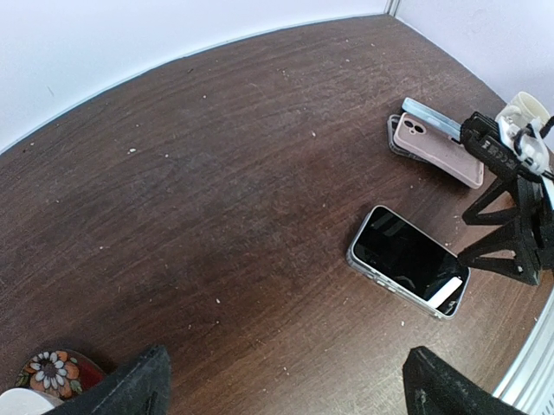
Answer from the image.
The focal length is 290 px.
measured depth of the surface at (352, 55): 50.7 cm
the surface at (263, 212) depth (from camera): 32.9 cm
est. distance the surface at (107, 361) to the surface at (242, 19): 61.0 cm
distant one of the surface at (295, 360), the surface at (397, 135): The surface at (397, 135)
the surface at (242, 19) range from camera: 49.1 cm
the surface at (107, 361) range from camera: 23.4 cm
